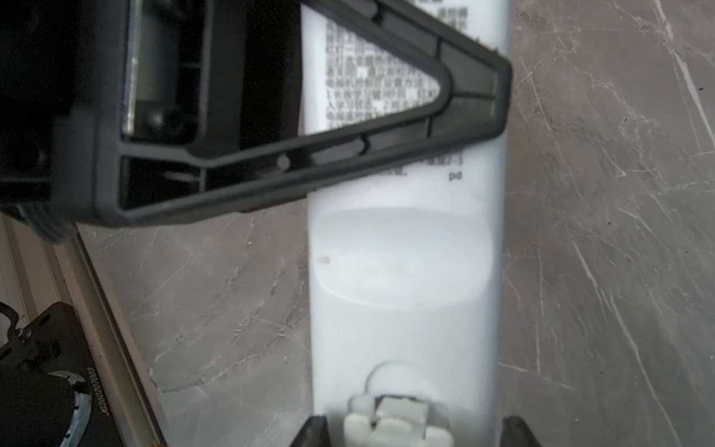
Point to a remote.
(406, 263)
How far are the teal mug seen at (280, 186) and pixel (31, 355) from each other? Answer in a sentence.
I can't find the teal mug in this picture.
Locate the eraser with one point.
I can't tell, because I don't see any eraser.
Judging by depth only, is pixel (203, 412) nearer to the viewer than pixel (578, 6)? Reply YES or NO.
YES.
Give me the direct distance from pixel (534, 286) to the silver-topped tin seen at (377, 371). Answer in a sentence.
I'd need a view that shows the silver-topped tin, and this one doesn't.
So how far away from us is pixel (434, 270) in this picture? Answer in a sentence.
Looking through the camera, pixel (434, 270) is about 9.0 cm away.
